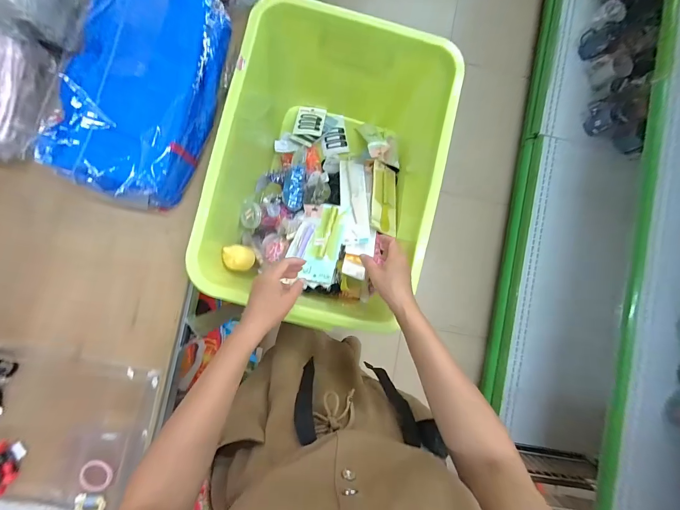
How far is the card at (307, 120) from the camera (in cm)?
79.5
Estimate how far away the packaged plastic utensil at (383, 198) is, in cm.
72.4
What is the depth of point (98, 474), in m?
0.497
